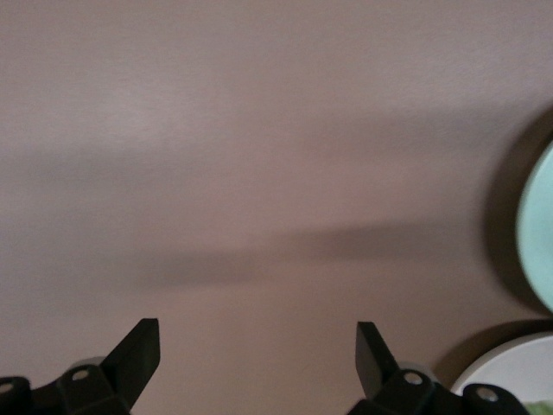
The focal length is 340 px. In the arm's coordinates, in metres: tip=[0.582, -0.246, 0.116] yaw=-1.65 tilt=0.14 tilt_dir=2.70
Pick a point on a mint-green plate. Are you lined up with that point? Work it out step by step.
Mint-green plate: pixel (536, 228)
Spot straight below the gripper: (274, 254)
Offset right in the picture: about 0.199 m
Offset up in the picture: about 0.026 m
Picture right, in the arm's axes = (cos(yaw), sin(yaw)) = (cos(-1.65), sin(-1.65)) = (-0.079, -0.997)
Picture up, in the arm's axes = (-sin(yaw), cos(yaw)) = (0.997, -0.079)
Move = offset right * picture right + offset up * picture up = 0.199 * (-0.079, -0.997) + 0.026 * (0.997, -0.079) = (0.010, -0.200) m
Target = tip + move = (0.582, -0.246) + (0.010, -0.200) = (0.592, -0.446) m
Distance to move = sqrt(0.010^2 + (-0.200)^2) = 0.200 m
Lined up (within 0.02 m)? 0.200 >= 0.02, so no
